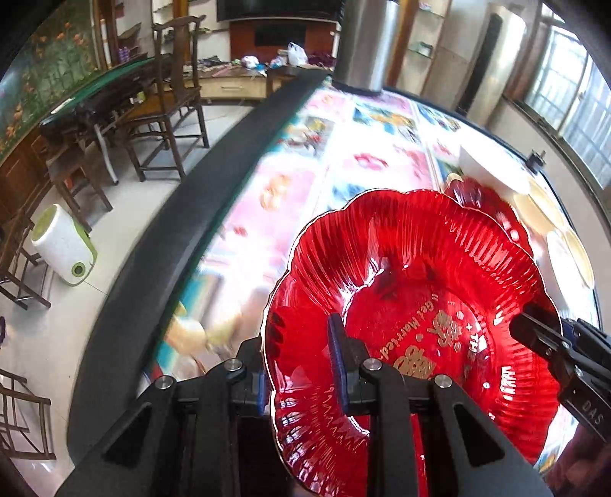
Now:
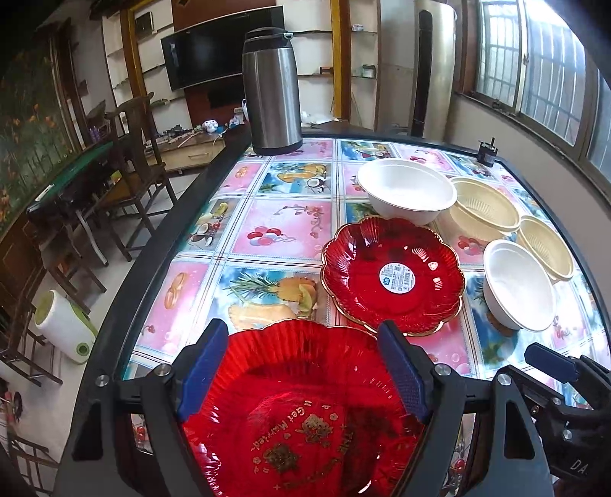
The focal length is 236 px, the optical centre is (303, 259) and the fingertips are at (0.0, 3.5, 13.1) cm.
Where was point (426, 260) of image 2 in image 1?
[507, 229]
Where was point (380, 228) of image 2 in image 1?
[478, 190]
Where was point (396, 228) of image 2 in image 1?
[488, 195]
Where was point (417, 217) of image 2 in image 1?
[505, 192]
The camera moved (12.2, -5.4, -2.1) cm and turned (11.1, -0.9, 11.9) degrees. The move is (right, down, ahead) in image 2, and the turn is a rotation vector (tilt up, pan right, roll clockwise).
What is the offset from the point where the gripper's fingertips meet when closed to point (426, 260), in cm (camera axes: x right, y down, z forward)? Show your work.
In image 1: (507, 229)
Lens distortion: too large to triangulate
Estimated depth: about 26.0 cm
Right of the camera: about 15.0 cm
Down from the camera: about 0.2 cm
From the fingertips = (right, down, depth) - fingertips = (15.0, 0.2, 26.0) - (0.0, 3.5, 13.1) = (15.0, -3.3, 12.9) cm
Between the fingers? no
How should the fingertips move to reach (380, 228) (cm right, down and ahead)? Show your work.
In image 1: (478, 190)
Lens distortion: too large to triangulate
Estimated depth: about 28.8 cm
Right of the camera: about 9.9 cm
Down from the camera: about -3.9 cm
From the fingertips = (right, down, depth) - fingertips = (9.9, -3.9, 28.8) - (0.0, 3.5, 13.1) = (9.9, -7.4, 15.7) cm
Between the fingers? no
